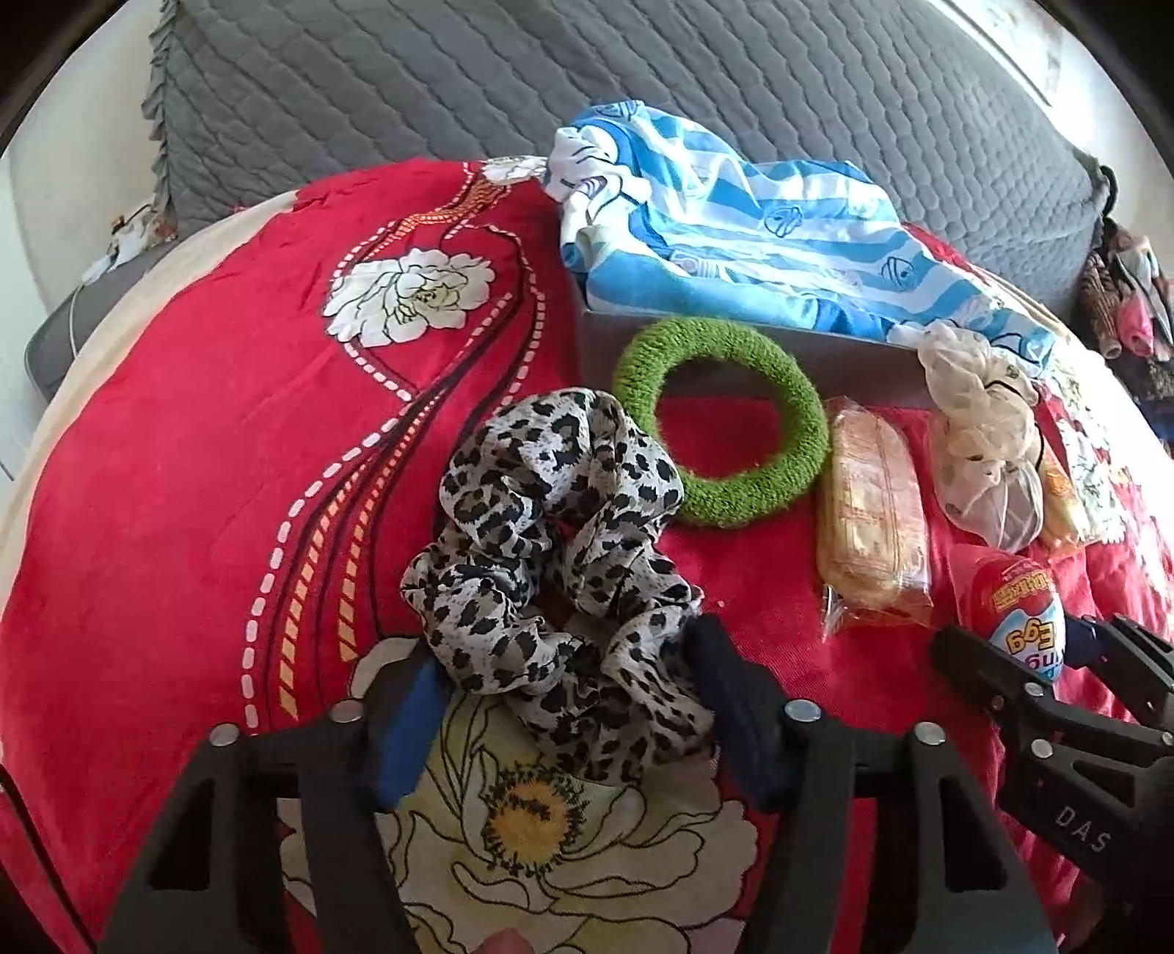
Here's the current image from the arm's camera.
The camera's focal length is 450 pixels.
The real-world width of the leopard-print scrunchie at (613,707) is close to 6.0 cm.
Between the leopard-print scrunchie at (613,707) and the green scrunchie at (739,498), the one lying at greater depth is the green scrunchie.
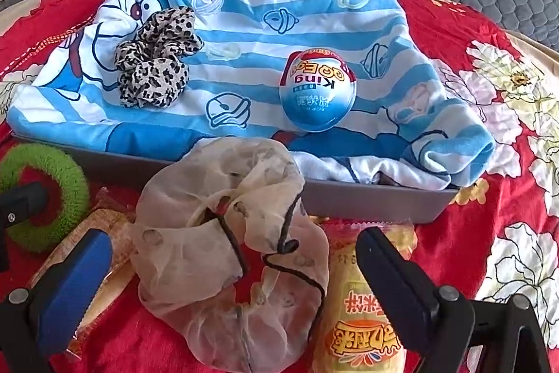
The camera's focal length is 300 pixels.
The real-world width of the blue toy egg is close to 5.2 cm.
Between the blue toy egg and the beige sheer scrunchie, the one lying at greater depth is the blue toy egg.
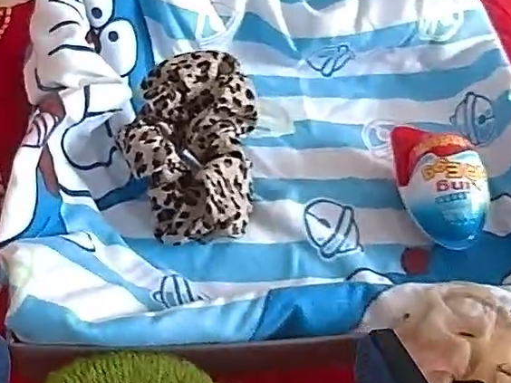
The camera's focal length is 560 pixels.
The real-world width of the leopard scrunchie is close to 6.1 cm.
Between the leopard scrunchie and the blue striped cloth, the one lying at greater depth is the blue striped cloth.
